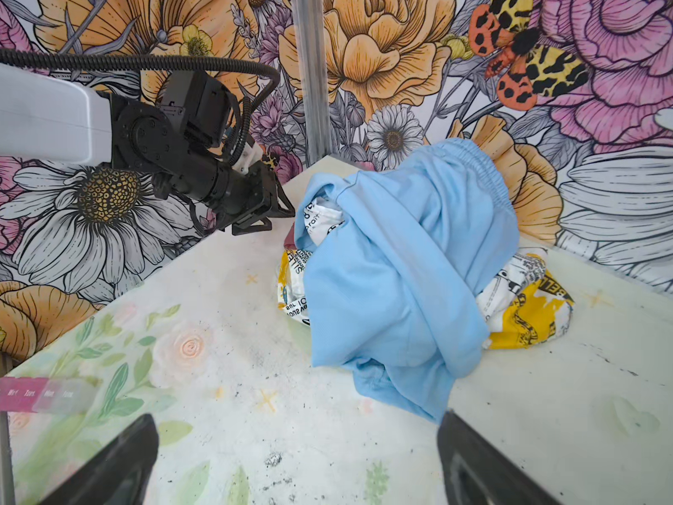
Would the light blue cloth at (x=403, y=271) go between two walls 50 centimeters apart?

Yes

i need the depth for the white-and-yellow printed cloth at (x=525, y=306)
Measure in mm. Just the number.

320

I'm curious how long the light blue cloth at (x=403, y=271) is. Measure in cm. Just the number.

33.0

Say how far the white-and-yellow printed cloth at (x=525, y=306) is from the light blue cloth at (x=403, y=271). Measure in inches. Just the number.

6.5

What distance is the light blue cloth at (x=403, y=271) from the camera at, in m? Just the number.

0.278

